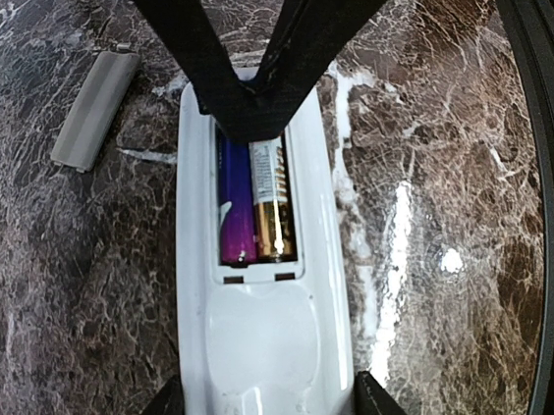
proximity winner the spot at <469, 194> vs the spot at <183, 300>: spot at <183, 300>
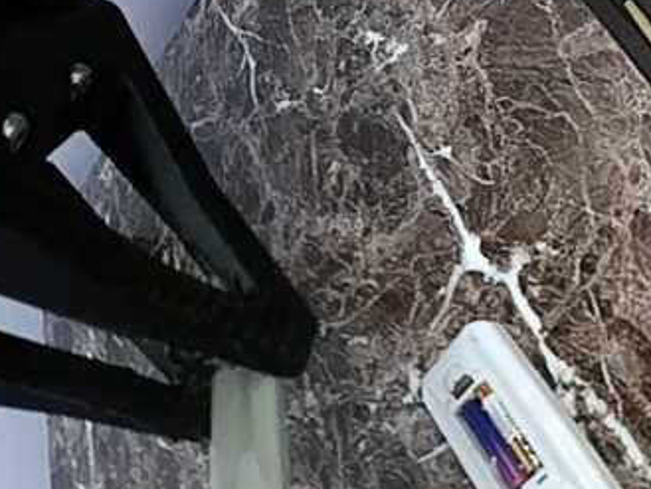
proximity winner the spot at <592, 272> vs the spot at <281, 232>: spot at <592, 272>
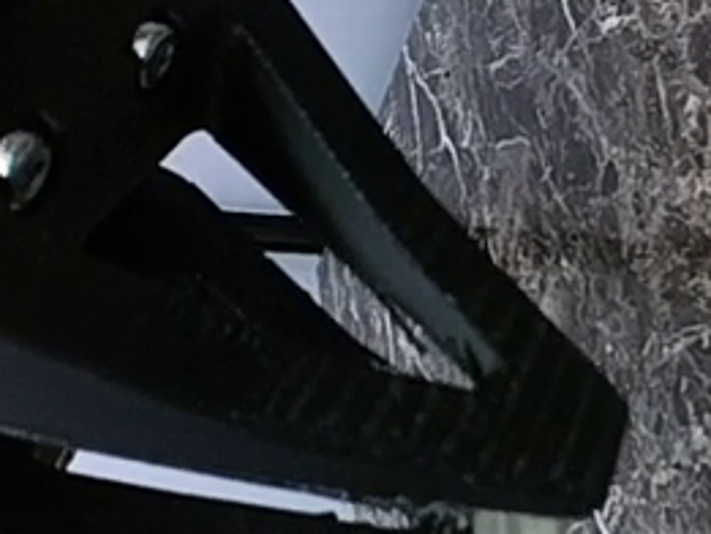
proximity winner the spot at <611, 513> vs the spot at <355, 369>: spot at <355, 369>
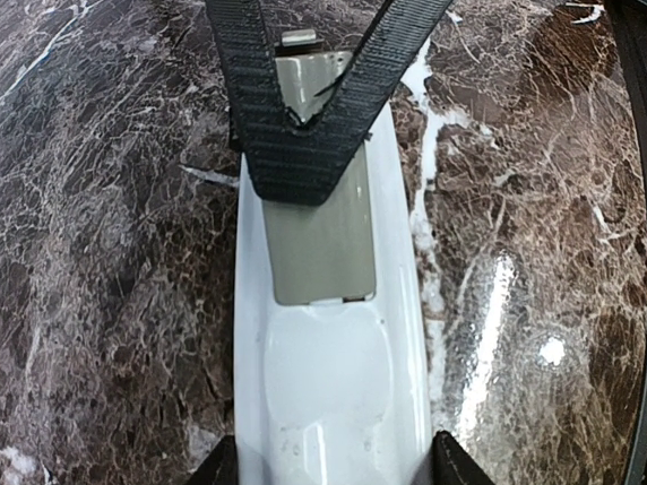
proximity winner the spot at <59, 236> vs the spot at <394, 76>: spot at <394, 76>
